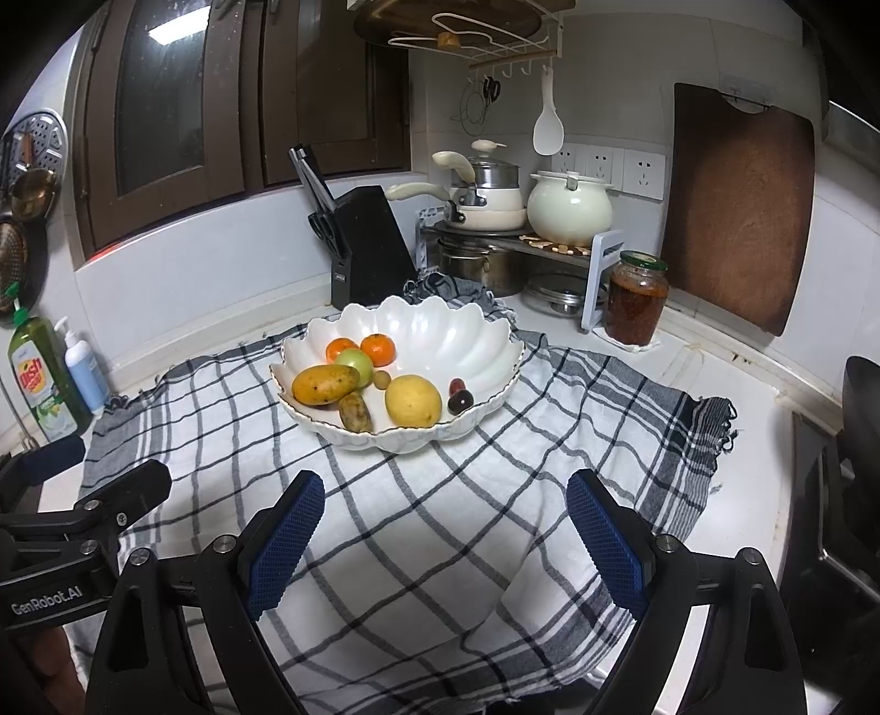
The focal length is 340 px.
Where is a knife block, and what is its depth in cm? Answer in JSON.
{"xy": [374, 267], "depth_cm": 59.0}
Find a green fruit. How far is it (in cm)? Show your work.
Position in the image: (356, 358)
Edge pixels: (342, 351), (371, 378)
Apparent size = sqrt((371 - 342)**2 + (378 - 351)**2) = 40 px
True size ~ 4.7 cm
Depth = focal length * true size / apparent size = 340 * 4.7 / 40 = 40.0 cm
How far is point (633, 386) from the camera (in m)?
0.406
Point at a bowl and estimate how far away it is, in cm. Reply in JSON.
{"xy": [441, 344], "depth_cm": 47.5}
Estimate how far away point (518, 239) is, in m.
0.579
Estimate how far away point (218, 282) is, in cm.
51.1
